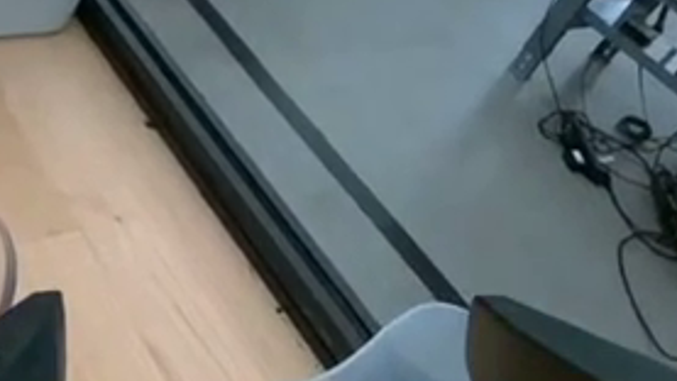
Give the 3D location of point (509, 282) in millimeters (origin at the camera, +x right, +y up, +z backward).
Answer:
(377, -209, -1893)

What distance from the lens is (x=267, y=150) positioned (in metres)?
1.846

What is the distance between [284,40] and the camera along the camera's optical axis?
2270 mm

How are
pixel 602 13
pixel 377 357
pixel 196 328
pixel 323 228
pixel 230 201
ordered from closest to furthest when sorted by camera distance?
pixel 377 357
pixel 196 328
pixel 230 201
pixel 323 228
pixel 602 13

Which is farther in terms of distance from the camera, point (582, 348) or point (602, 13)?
point (602, 13)

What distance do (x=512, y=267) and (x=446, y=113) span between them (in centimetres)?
58.4

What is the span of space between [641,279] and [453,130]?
611 millimetres

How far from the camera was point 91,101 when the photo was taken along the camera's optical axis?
36.6 centimetres

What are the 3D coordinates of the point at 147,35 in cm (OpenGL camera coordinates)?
(-9.8, 7.9, -39.3)

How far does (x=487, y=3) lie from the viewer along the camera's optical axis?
310.0 cm

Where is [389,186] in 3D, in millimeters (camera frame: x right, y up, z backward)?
(112, 9, -1958)

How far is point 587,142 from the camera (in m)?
2.567

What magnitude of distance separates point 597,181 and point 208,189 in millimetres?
2241

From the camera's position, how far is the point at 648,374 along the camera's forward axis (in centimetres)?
8.5

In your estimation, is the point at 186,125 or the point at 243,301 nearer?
the point at 243,301

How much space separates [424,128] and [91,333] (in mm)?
2003

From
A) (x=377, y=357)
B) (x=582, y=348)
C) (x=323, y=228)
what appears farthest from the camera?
(x=323, y=228)

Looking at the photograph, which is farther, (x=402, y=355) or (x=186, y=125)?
(x=186, y=125)

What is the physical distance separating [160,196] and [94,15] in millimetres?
120

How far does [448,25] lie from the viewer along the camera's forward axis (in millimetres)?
2810

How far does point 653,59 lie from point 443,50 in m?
0.648

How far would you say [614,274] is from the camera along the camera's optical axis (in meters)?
2.112

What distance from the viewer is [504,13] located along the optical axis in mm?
3112
